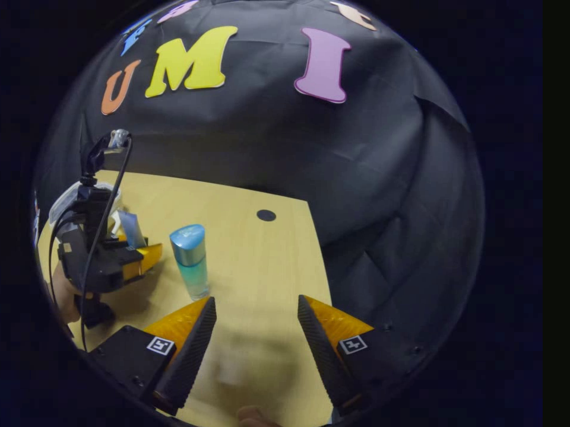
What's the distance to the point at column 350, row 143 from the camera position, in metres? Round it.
0.62 metres
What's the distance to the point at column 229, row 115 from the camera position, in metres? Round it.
0.56 metres
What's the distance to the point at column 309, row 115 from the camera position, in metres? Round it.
0.57 metres
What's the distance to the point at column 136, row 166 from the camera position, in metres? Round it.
0.61 metres
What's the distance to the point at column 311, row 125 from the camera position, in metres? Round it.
0.59 metres
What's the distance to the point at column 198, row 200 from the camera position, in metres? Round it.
0.56 metres
